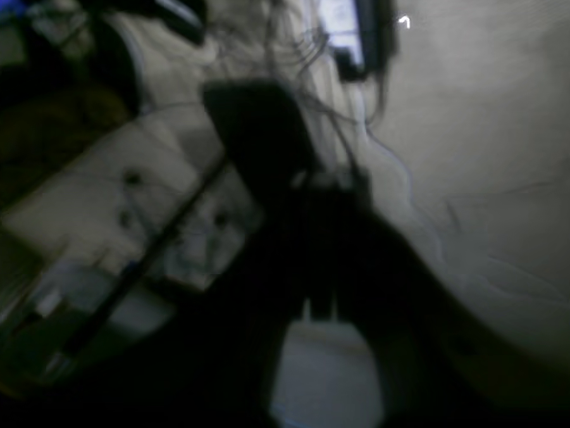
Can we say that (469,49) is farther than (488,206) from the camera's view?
No

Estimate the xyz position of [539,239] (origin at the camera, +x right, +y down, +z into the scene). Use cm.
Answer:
(9.8, 1.0, 12.2)

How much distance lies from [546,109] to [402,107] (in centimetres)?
4.4

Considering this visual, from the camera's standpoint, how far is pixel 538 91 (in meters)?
0.096

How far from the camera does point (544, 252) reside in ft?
0.408

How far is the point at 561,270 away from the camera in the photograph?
125 mm

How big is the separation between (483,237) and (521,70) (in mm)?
64

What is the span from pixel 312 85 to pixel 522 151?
0.076 meters

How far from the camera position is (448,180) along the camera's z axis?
12.5 centimetres

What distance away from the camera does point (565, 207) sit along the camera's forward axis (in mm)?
112

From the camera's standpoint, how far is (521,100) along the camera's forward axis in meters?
0.099

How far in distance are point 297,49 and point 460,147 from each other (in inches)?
2.67

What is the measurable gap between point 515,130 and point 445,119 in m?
0.023

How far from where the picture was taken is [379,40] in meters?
0.109

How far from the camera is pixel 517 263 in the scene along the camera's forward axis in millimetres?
132

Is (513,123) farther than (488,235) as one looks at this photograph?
No

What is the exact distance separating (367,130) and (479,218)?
0.186 feet

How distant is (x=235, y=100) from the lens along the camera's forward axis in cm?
15.0

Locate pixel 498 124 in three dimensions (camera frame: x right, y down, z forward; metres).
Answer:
(0.070, -0.029, 0.107)

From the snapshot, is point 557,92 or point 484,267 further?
point 484,267

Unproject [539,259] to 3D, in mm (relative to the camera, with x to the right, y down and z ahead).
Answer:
(102, 18, 127)
